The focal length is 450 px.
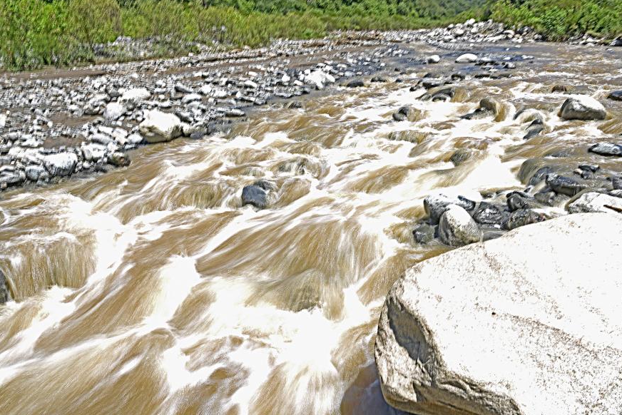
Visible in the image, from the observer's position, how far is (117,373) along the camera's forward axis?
3.68m

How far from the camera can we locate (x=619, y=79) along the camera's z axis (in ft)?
39.2

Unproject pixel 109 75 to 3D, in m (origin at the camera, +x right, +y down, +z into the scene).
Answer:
(-7.09, -4.64, 15.98)

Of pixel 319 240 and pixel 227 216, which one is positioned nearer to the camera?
pixel 319 240

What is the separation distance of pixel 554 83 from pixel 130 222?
11056mm

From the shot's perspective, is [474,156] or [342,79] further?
[342,79]

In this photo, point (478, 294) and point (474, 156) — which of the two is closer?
point (478, 294)

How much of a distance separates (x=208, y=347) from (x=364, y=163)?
4687 mm

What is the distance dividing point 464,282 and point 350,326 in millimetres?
1496

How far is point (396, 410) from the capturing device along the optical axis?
290cm

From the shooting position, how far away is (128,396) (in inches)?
136

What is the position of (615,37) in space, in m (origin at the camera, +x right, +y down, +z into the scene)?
(15.12, -8.45, 21.92)

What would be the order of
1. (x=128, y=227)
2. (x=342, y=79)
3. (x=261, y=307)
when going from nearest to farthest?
1. (x=261, y=307)
2. (x=128, y=227)
3. (x=342, y=79)

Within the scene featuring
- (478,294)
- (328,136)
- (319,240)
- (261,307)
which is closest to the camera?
(478,294)

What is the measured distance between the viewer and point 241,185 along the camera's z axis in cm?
711

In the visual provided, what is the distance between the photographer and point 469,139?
790 centimetres

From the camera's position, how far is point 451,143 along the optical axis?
26.1ft

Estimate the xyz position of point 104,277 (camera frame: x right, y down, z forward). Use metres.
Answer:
(-2.29, 0.78, 5.07)

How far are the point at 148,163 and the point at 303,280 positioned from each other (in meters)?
5.10

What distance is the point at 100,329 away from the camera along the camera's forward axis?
168 inches

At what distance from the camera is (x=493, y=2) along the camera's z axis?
41.2 metres

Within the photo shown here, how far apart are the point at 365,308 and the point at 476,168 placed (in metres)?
3.51

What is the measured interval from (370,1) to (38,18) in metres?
55.9
